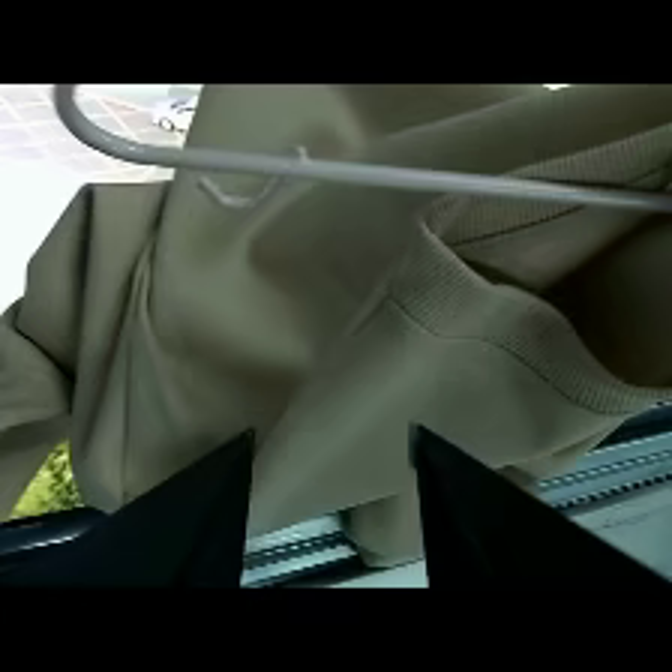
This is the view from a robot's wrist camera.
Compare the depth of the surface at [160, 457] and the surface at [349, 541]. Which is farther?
Of the surface at [160, 457] and the surface at [349, 541], the one with the larger depth is the surface at [349, 541].

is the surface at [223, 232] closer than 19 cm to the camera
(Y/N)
N

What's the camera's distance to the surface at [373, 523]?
From the lens, the surface at [373, 523] is about 37 cm away.

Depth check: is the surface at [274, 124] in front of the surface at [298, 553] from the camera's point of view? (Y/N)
Y

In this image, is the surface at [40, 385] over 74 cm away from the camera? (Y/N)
N

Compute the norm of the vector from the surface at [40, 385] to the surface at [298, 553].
Between the surface at [40, 385] and the surface at [298, 553], the distance is 18 cm.

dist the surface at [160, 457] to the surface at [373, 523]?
Straight-line distance, the surface at [160, 457] to the surface at [373, 523]: 12 cm.

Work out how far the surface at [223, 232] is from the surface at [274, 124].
As the crow flies, the surface at [223, 232] to the surface at [274, 124] is 7 cm.

